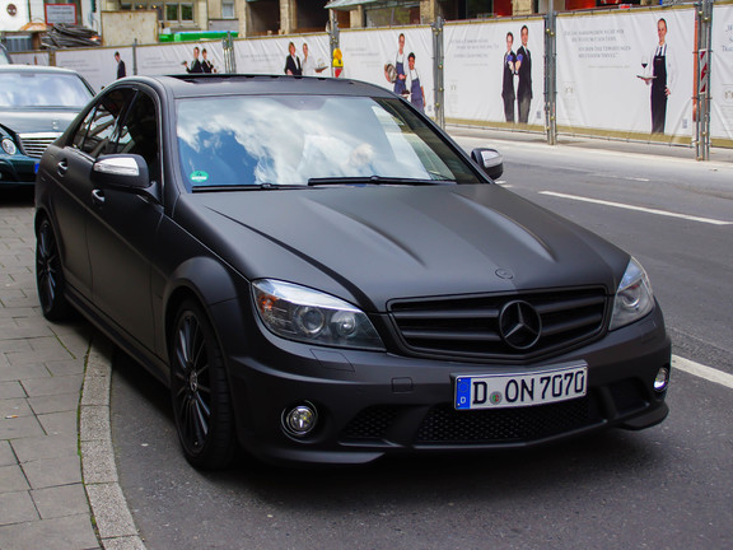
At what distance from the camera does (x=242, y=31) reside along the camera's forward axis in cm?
5539

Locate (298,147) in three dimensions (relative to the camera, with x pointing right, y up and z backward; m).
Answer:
(-0.32, 0.61, -5.00)

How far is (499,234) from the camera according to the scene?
4280 mm

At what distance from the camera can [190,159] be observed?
190 inches

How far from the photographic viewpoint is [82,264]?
5880 mm

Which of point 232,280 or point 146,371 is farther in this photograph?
point 146,371

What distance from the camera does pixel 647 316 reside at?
4186mm

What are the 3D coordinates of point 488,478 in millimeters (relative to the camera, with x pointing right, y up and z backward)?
(470, -786, -4096)

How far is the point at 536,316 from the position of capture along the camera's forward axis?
12.5ft

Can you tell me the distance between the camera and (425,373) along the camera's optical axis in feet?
12.0

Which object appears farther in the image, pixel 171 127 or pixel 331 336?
pixel 171 127

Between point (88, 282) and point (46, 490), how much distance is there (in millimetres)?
1980

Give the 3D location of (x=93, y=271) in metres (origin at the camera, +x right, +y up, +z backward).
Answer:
(-1.46, 0.02, -5.63)

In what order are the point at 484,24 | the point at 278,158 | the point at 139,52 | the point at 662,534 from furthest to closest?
the point at 139,52 → the point at 484,24 → the point at 278,158 → the point at 662,534

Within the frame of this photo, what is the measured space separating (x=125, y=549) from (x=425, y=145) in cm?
275

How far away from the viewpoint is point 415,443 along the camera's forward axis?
3737mm

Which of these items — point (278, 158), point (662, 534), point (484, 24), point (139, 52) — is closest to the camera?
point (662, 534)

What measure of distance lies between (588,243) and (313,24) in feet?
162

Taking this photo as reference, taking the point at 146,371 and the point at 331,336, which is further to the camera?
the point at 146,371

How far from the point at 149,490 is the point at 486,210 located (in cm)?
184

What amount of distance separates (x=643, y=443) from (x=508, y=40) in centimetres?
1599

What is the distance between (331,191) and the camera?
186 inches

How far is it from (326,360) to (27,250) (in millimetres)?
6327
